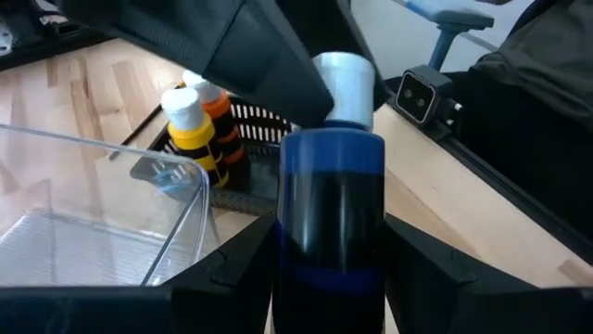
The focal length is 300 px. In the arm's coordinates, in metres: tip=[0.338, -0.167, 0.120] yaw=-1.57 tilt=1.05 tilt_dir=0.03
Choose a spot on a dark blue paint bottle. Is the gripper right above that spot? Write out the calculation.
Dark blue paint bottle: pixel (330, 213)
Spot straight below the gripper: (326, 222)
Error right in the picture ~ 0.000 m
Error up in the picture ~ -0.013 m, after correcting for the viewing angle (in raw pixels, the point is above the landing spot)
Picture right, in the arm's axes = (cos(yaw), sin(yaw)) = (cos(-1.57), sin(-1.57)) = (0.001, -1.000)
Picture up, in the arm's axes = (-sin(yaw), cos(yaw)) = (1.000, 0.001)
Move = error right * picture right + error up * picture up = 0.000 * (0.001, -1.000) + (-0.013) * (1.000, 0.001) = (-0.013, 0.000) m
Target = tip + move = (0.338, -0.167) + (-0.013, 0.000) = (0.325, -0.167) m
Distance to move = sqrt((-0.013)**2 + 0.000**2) = 0.013 m
Lined up (within 0.02 m)? 0.013 < 0.02, so yes
